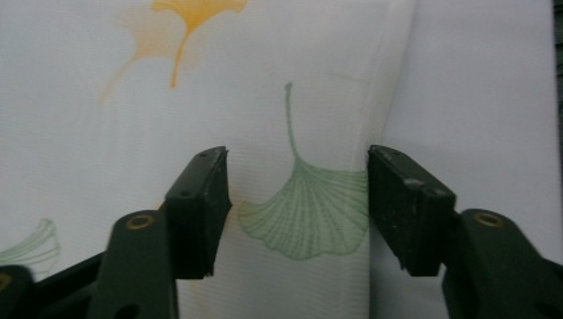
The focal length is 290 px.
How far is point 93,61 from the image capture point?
14.4cm

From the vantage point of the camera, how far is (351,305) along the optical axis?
9.6 cm

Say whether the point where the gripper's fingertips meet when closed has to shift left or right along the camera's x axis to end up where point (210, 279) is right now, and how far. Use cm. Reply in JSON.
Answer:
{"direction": "left", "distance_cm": 3.4}

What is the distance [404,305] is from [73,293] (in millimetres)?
94

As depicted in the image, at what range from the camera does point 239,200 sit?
11.2 cm

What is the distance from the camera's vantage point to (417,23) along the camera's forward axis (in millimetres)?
125

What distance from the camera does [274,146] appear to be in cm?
11.7

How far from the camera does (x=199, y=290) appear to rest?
10.4 cm

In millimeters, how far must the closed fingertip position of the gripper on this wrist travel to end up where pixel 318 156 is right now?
11

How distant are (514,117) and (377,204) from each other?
0.224ft

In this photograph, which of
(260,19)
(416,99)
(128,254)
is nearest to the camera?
(128,254)

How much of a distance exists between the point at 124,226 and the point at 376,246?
0.08 m

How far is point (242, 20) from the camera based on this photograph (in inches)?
5.48

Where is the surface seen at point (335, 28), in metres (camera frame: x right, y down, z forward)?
(0.025, -0.060, 0.131)

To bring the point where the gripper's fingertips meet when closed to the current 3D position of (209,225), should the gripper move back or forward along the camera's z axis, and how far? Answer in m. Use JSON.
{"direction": "back", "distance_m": 0.040}

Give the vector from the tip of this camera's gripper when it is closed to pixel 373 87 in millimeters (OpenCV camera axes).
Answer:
(30, -39, 7)

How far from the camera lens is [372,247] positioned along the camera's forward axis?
0.319 ft

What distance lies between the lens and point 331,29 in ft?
0.43

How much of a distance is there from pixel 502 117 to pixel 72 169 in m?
0.18

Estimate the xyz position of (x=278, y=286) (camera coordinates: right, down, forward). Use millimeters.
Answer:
(-1, 44, 101)

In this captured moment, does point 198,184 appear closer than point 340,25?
Yes

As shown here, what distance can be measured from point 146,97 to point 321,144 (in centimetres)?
8.4

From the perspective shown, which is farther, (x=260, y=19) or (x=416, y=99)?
(x=260, y=19)

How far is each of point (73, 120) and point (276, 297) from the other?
122 mm

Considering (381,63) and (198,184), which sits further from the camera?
(381,63)

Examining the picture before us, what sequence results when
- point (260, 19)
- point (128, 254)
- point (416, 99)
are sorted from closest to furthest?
1. point (128, 254)
2. point (416, 99)
3. point (260, 19)

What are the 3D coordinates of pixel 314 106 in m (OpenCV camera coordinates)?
(0.014, -0.022, 0.120)
